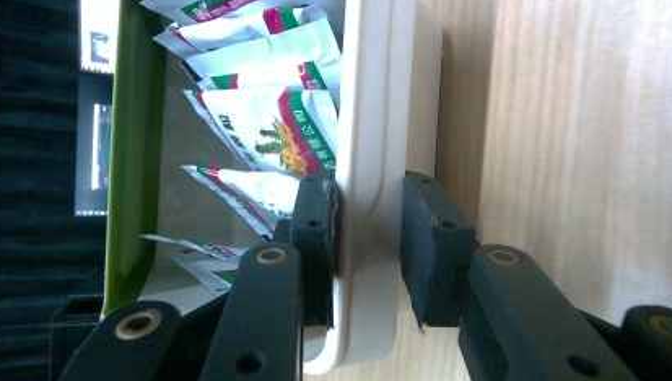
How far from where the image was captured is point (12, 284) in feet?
5.722

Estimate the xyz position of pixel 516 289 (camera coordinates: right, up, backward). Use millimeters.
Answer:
(32, -17, -61)

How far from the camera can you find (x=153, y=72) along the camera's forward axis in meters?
0.169

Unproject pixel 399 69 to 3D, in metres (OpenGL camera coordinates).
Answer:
(0.017, 0.033, -0.097)

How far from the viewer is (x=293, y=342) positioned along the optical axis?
0.051m

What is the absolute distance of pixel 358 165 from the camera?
92 millimetres

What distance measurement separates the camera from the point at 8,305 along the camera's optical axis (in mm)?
1743

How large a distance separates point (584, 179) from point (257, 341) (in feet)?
0.306

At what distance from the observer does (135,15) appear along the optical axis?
0.146m

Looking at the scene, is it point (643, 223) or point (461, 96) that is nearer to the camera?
point (643, 223)

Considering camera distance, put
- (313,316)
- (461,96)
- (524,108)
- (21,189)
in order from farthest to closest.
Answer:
(21,189)
(461,96)
(524,108)
(313,316)

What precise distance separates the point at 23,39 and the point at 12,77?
18.8 centimetres

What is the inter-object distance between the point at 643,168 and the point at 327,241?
7.6cm

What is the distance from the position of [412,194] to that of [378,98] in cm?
2.7

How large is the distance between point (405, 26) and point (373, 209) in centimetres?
5.1

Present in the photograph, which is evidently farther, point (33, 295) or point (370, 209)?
point (33, 295)

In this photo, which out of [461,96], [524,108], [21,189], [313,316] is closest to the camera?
[313,316]

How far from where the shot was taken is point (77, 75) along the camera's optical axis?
69.40 inches

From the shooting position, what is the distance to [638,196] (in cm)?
8.3

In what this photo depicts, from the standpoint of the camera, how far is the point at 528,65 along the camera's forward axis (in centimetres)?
11.3

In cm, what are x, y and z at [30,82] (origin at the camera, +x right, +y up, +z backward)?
(-149.8, 53.0, -170.6)
